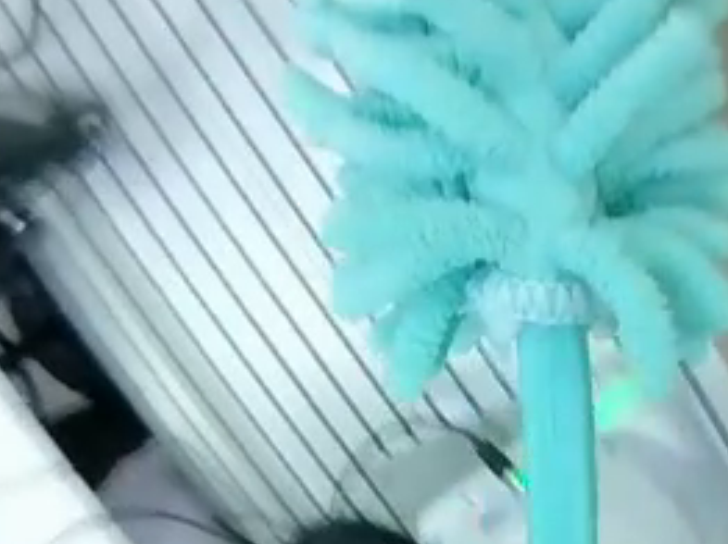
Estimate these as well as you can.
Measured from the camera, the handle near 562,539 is 11.7 cm away.
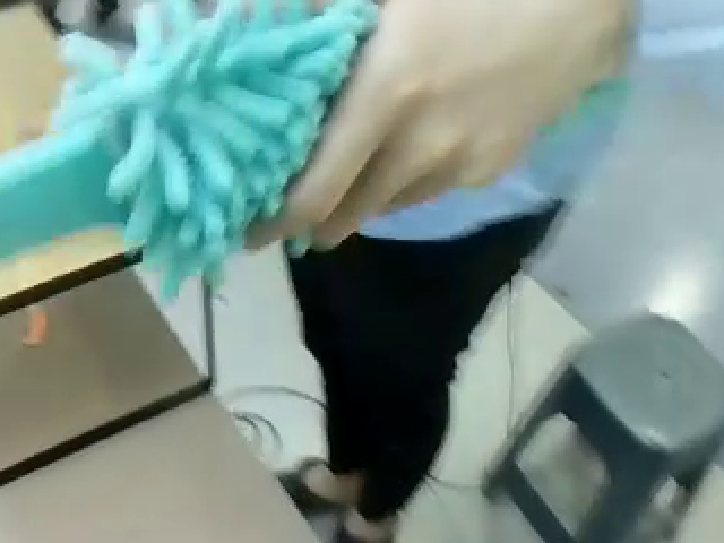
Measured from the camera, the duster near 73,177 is 23.0 cm away.
